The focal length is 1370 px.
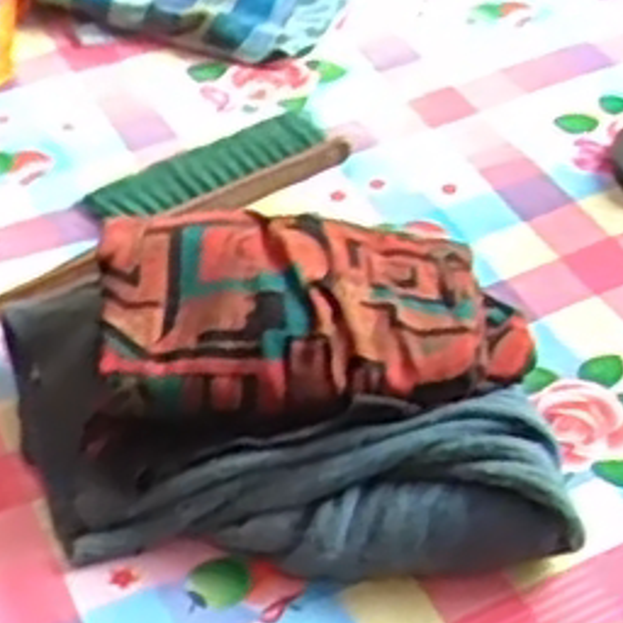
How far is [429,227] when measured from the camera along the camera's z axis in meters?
1.067

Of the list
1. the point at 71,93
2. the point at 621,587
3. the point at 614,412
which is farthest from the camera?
the point at 71,93

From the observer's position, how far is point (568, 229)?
1.053 meters

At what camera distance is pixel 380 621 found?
81.8 centimetres

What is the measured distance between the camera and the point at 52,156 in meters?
1.163

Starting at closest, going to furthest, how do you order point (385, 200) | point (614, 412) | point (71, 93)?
point (614, 412) < point (385, 200) < point (71, 93)

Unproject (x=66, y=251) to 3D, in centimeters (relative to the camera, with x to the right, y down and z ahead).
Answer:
(-19.2, -4.7, 107.9)

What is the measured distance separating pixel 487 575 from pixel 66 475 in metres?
0.271

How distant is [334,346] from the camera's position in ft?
2.788

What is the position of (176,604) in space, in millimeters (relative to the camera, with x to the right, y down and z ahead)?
(-81, 176, 826)

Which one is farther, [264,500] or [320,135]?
[320,135]

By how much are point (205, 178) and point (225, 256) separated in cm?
25.1

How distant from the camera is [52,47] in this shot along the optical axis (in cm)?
129.1

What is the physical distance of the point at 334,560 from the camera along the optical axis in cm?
82.6

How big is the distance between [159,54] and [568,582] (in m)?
0.659

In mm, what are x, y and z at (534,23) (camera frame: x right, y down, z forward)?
(206, -267, 1264)

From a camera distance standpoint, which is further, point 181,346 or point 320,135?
point 320,135

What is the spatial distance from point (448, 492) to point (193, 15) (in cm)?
62.2

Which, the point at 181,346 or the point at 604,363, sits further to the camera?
the point at 604,363

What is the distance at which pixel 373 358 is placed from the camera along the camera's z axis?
84.9 centimetres

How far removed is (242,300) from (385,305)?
9.2cm

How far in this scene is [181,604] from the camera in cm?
82.6

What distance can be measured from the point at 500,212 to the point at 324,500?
336 mm
